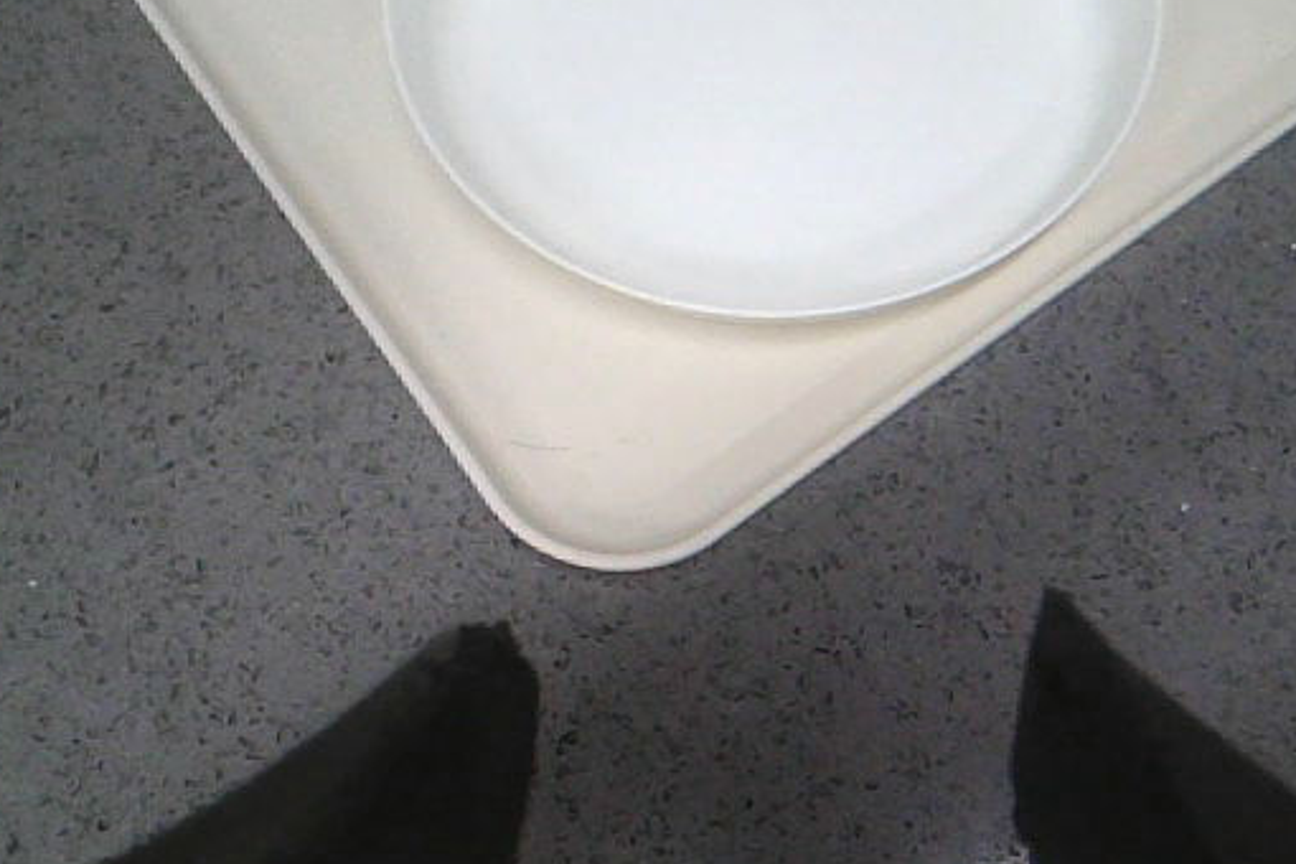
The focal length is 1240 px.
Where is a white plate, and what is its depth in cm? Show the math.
Position in the image: (743, 95)
Edges: (405, 97), (1142, 97)
Span in the image = 1142 - 405 = 737 px
Physical span ≈ 17.2 cm
Depth = focal length × physical span / span in the image = 1240 × 17.2 / 737 = 28.9 cm
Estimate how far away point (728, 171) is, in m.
0.30
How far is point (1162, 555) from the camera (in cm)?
26.8
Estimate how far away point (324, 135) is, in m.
0.30
